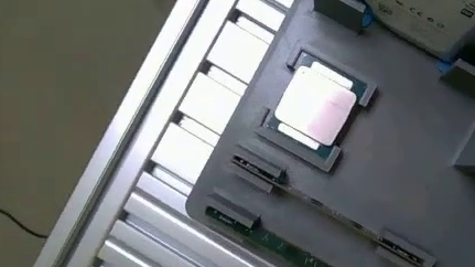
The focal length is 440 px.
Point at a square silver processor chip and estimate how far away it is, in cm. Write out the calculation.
Location: (315, 106)
Opposite edges: (285, 90), (345, 121)
Apparent span = sqrt((345 - 285)^2 + (121 - 90)^2) = 68 px
Actual span ≈ 4.2 cm
Distance = focal length * actual span / apparent span = 440 * 4.2 / 68 = 27.2 cm
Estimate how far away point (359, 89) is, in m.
0.275
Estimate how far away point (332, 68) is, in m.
0.276
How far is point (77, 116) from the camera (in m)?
1.207
